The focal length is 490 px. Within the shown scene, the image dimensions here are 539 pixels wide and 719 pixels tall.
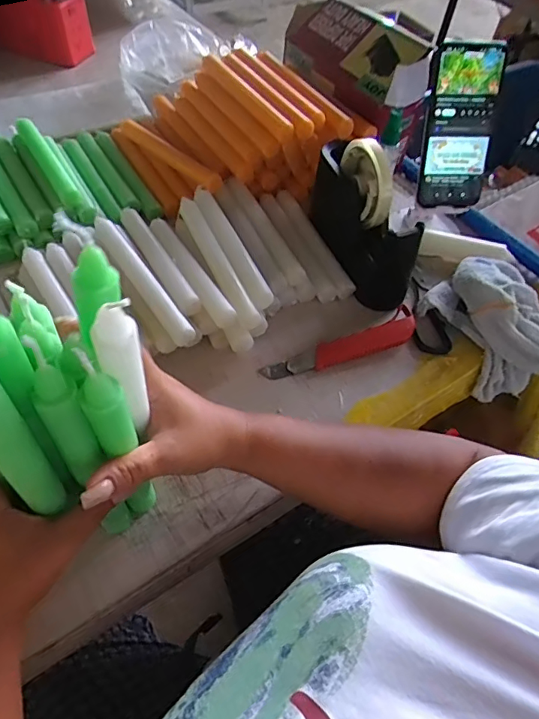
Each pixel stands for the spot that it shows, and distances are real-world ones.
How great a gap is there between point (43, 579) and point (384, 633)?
0.203 m

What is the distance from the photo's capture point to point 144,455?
30.7 cm

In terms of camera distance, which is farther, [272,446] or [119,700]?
[119,700]

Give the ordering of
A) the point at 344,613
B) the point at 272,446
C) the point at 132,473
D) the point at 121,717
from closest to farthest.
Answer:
the point at 344,613 < the point at 132,473 < the point at 272,446 < the point at 121,717

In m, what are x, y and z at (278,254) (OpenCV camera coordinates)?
(0.010, -0.119, 0.557)

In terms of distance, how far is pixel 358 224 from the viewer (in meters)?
0.566

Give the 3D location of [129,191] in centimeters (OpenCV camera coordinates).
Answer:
(-18.3, -22.0, 64.5)

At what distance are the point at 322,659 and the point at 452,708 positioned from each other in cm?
6.6

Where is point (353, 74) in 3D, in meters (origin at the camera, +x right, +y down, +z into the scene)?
(0.112, -0.378, 0.657)

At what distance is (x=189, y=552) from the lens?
400mm

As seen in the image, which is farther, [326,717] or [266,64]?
[266,64]

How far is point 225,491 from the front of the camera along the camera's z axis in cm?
42.8

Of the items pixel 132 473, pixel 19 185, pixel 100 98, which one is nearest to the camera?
pixel 132 473

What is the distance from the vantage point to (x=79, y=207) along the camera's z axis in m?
0.582

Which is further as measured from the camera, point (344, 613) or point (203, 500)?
point (203, 500)

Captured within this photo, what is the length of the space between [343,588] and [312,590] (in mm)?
21

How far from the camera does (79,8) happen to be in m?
0.851

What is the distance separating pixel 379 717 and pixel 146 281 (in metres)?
0.406

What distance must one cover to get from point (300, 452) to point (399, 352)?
0.222m

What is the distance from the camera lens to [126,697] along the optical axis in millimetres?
480

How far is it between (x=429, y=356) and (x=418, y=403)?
5.5 centimetres

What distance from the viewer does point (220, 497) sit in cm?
42.6

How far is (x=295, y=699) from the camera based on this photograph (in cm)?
23.2
